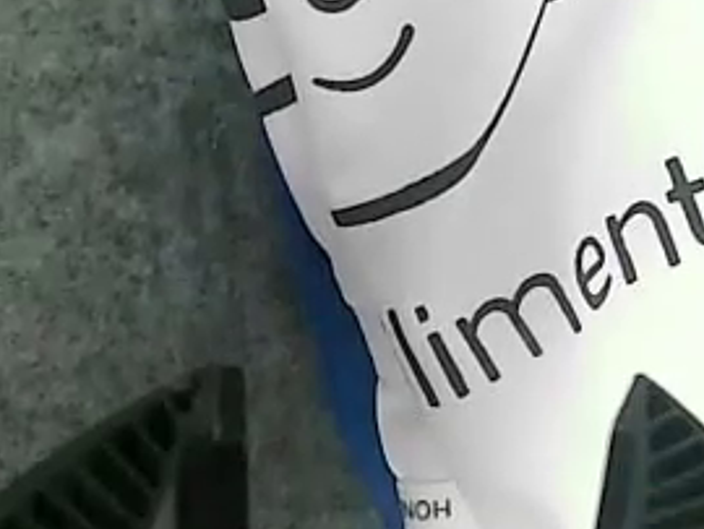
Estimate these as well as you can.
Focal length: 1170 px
Report the depth value at the folded white shirt @ <674, 56>.
8.5 inches.
Which of point <1, 84> and point <501, 61> is the camera farther from?
Point <1, 84>.
Depth estimate for point <335, 420>, please.
10.1 inches.
Estimate the distance that separates point <551, 201> and the folded white shirt @ <674, 56>.
1.5 inches.
Any idea how far point <624, 337> is from point <14, 6>?
5.5 inches.
So is point <14, 6> further from the camera than 20 inches, would you say? Yes or no?
No.
